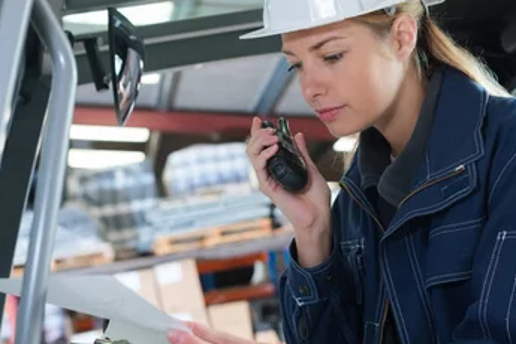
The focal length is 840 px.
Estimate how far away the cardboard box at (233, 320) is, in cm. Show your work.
Endpoints: (208, 320), (251, 320)
True span ≈ 29.3 cm
Span in pixels = 251 − 208 = 43 px
Distance from the camera = focal length × true span / span in pixels = 840 × 29.3 / 43 = 572.4 cm
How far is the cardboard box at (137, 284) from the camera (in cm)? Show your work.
Endpoints: (113, 274), (162, 308)
True span ≈ 39.5 cm
Span in pixels = √((162 − 113)² + (308 − 274)²) = 60 px
Distance from the camera = focal length × true span / span in pixels = 840 × 39.5 / 60 = 553.0 cm
